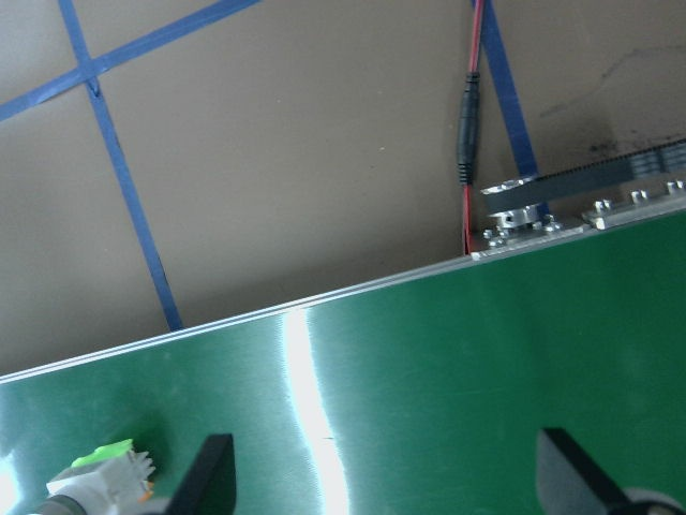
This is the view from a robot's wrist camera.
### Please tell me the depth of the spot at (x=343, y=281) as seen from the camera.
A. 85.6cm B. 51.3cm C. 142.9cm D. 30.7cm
D. 30.7cm

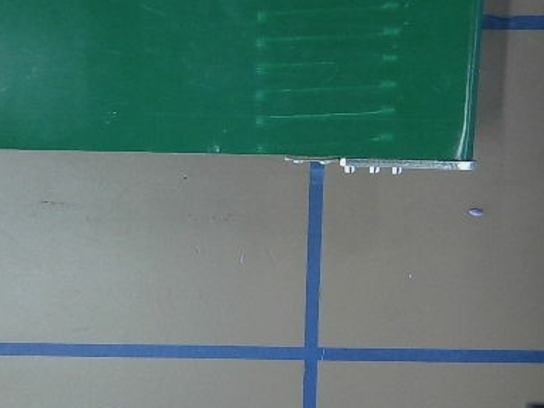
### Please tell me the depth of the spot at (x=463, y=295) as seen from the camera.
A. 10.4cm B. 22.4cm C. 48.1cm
C. 48.1cm

